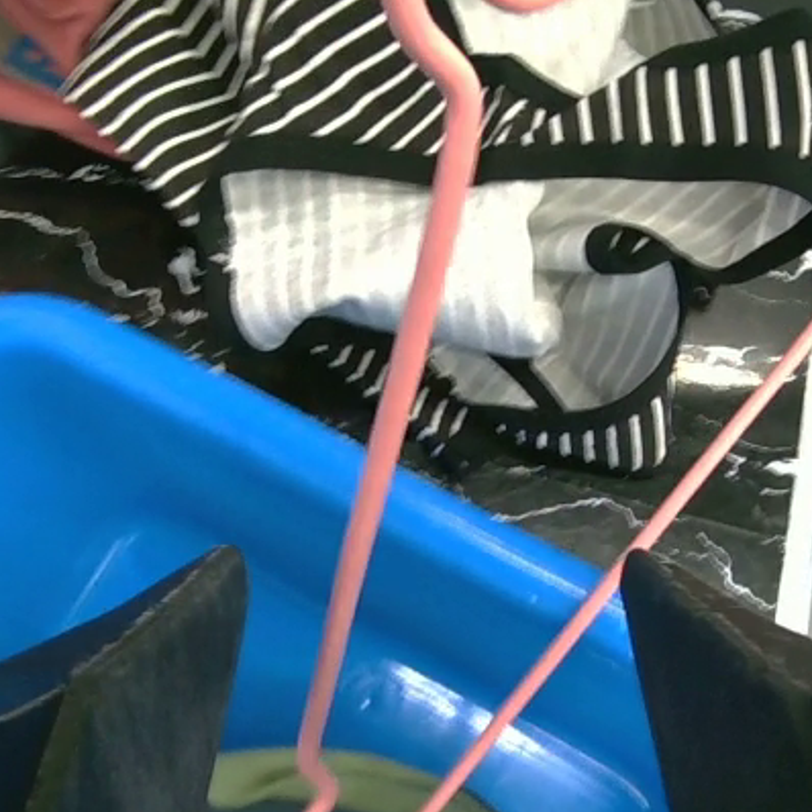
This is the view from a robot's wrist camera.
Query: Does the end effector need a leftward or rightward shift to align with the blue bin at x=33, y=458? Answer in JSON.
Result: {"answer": "left"}
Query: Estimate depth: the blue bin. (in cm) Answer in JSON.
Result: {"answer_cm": 26}
